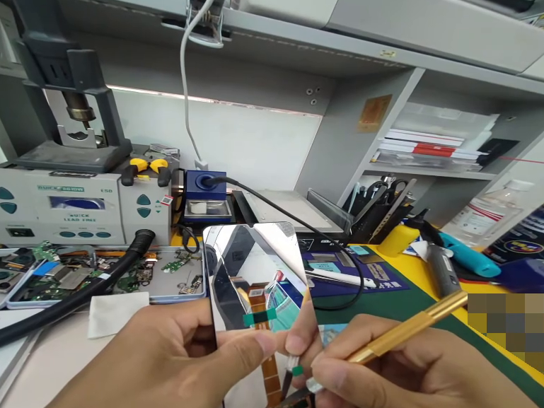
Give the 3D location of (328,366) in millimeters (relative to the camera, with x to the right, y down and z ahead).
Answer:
(30, 117, 121)

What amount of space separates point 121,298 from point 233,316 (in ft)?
0.415

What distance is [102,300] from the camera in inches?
7.02

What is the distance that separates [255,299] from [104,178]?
21.8cm

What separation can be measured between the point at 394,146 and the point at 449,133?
0.108 metres

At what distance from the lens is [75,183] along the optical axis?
0.686ft

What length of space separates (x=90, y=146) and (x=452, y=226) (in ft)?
2.201

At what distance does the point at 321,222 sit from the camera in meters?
0.376

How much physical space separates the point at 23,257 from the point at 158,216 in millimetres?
165

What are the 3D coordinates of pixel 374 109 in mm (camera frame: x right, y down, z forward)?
(148, -185, 378)

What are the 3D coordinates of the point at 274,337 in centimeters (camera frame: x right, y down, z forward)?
(0.1, 10.9, 13.5)

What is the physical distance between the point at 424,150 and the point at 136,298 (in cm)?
48.5

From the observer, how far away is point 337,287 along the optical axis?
29.6 centimetres

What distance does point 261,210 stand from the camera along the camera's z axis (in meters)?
0.377

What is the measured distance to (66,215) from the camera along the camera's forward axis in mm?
219

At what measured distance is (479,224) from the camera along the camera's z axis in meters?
0.491

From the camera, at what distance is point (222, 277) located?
14.1cm

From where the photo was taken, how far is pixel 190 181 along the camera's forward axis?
14.54 inches
